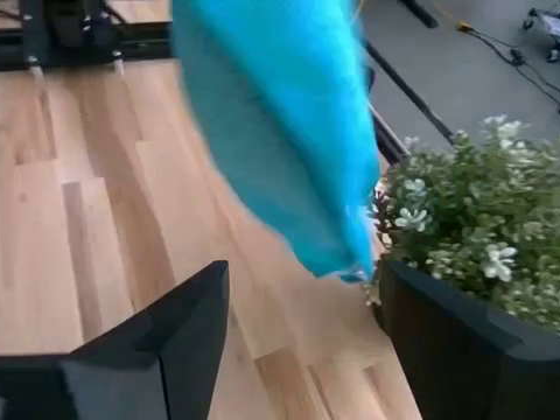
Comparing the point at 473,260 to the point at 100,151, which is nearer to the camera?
the point at 473,260

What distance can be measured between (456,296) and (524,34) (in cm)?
397.6

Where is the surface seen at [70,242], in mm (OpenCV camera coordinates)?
(-208, 32, 369)

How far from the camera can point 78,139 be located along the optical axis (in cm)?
45.2

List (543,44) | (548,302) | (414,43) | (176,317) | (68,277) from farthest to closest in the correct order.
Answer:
(543,44) → (414,43) → (68,277) → (548,302) → (176,317)

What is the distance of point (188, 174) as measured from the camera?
17.77 inches

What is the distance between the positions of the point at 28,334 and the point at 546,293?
1.247 feet

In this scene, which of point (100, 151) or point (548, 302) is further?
point (100, 151)

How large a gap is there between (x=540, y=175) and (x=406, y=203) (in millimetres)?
82

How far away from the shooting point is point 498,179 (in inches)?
9.43

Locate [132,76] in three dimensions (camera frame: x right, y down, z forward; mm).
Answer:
(-214, -194, 544)

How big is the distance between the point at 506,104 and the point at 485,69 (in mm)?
393

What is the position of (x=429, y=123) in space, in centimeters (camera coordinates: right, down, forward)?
(85.4, -49.5, 217.1)

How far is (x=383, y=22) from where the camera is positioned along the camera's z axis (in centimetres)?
283.5

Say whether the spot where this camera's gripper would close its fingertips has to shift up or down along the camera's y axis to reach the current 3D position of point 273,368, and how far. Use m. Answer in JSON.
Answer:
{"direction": "down", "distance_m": 0.122}

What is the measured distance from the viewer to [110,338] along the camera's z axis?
0.062 metres

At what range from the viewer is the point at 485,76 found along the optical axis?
261.8 cm

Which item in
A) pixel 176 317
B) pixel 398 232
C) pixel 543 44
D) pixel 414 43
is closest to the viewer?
pixel 176 317

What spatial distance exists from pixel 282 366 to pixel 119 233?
0.209 metres

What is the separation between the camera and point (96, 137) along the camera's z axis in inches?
18.05

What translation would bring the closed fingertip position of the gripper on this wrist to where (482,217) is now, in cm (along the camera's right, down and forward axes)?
(11.5, -1.4, 12.3)

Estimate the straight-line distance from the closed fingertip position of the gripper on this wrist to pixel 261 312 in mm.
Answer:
269

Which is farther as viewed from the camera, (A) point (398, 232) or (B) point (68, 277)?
(B) point (68, 277)

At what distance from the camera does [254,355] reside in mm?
339

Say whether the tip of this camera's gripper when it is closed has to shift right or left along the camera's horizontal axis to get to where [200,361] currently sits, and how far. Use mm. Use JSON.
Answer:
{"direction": "left", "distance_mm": 25}

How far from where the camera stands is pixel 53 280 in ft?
1.123

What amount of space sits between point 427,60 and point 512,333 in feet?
9.557
